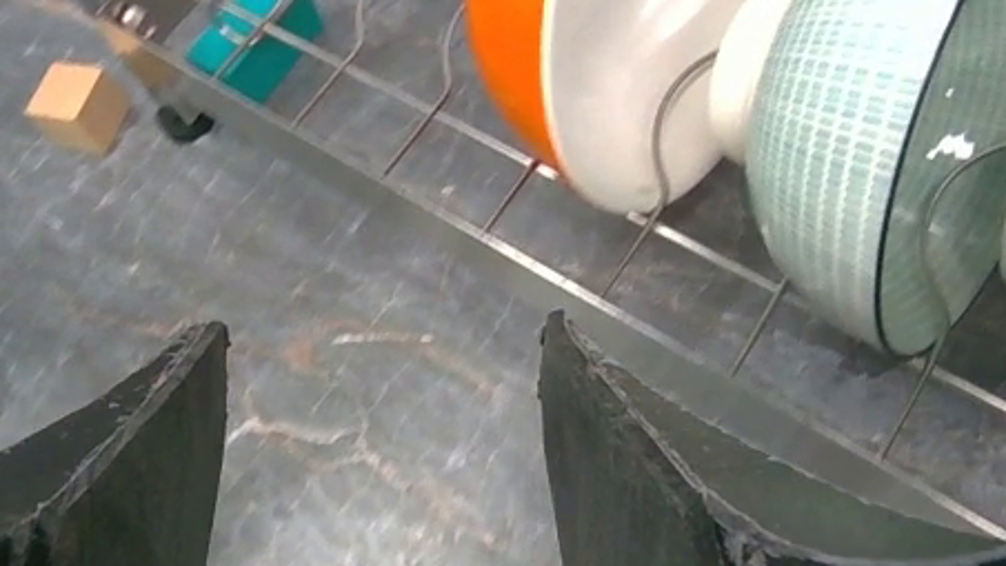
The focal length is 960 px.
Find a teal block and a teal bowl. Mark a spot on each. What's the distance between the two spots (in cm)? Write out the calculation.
Teal block: pixel (256, 69), depth ≈ 36.8 cm
Teal bowl: pixel (936, 25), depth ≈ 17.0 cm
Gap across the image ≈ 15.2 cm
Depth gap = 36.8 - 17.0 = 19.8 cm
Distance = sqrt(gap across the image^2 + depth gap^2) = sqrt(15.2^2 + 19.8^2) = 25.0 cm
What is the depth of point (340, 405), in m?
0.310
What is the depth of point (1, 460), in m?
0.093
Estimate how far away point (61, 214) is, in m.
0.377
